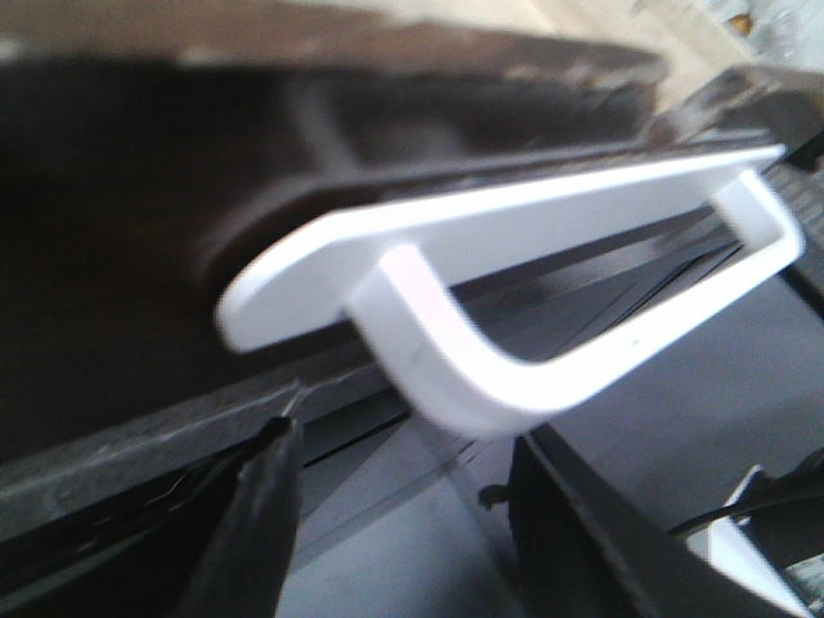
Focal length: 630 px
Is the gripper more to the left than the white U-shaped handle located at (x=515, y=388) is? Yes
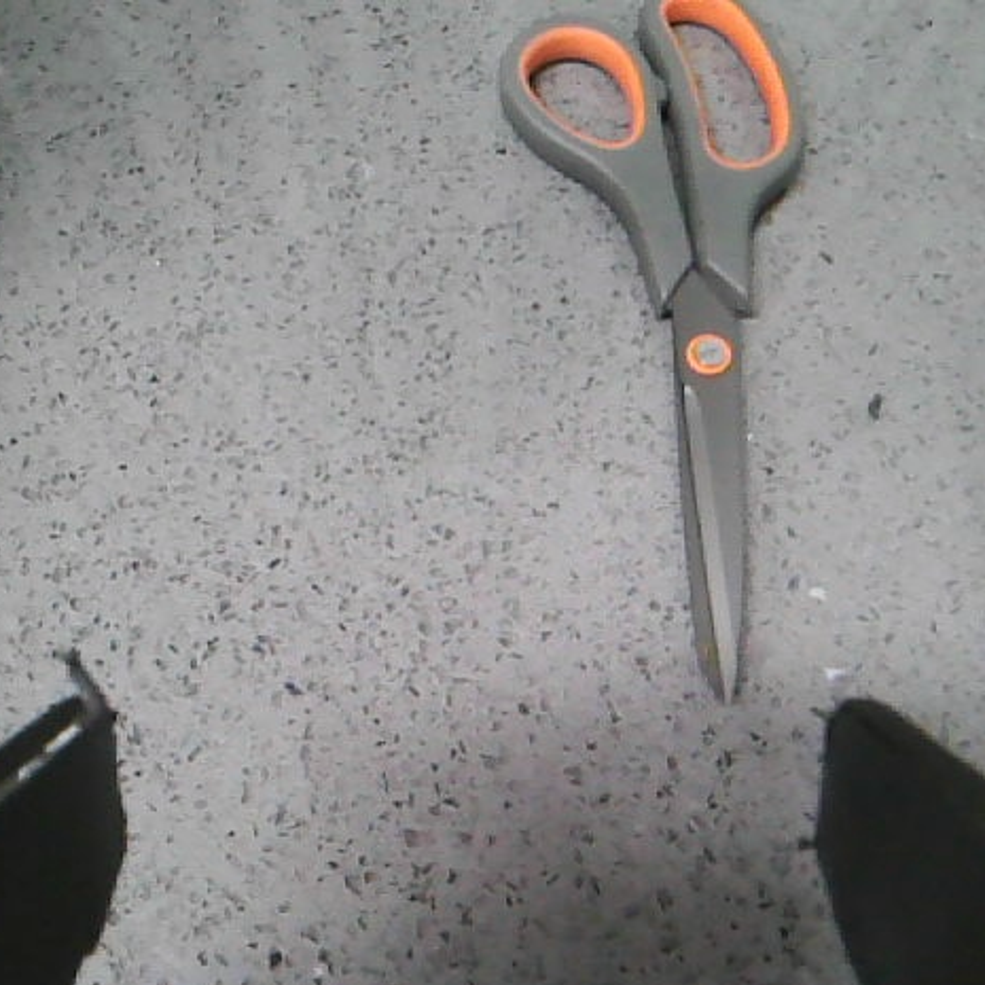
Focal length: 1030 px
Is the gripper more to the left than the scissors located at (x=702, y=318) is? Yes
